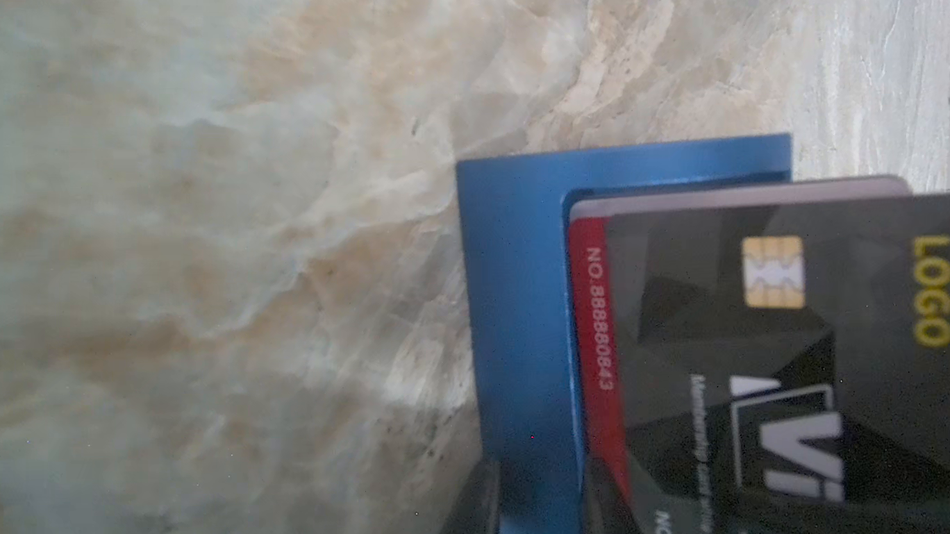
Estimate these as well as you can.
- Which way would you flick the red card near x=596, y=335, left or right from the camera's view, to widen its gap to the black VIP card near x=830, y=348?
- left
- In a left-right flipped copy of this picture, which side would the red card near x=596, y=335 be on relative to the black VIP card near x=830, y=348, left or right?
- right
